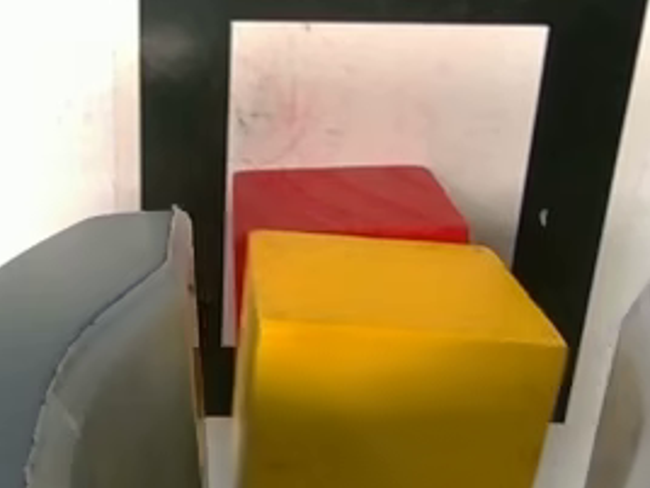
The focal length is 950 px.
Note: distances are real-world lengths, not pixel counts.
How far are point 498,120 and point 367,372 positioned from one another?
0.096 meters

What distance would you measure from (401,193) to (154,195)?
5.1 cm

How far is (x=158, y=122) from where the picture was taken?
0.191 m

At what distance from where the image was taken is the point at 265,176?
0.194m

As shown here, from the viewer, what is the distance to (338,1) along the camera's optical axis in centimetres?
18.8

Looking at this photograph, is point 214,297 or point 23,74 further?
point 214,297

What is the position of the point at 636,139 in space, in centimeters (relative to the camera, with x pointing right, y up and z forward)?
(6.2, 2.1, 20.4)

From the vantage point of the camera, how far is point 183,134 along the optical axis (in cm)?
19.3

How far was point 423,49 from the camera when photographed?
19.3 centimetres

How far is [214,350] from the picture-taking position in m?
0.210

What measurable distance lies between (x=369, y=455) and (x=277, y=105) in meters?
0.092

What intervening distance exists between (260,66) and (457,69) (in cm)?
3.9

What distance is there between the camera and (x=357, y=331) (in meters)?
0.116

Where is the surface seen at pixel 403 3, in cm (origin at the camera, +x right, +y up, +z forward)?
(1.4, 4.6, 19.0)

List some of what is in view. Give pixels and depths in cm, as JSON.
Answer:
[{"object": "yellow cube", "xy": [391, 394], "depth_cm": 11.8}, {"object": "red cube", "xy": [343, 200], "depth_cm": 17.8}]

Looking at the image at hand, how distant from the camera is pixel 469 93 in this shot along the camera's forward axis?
197 mm
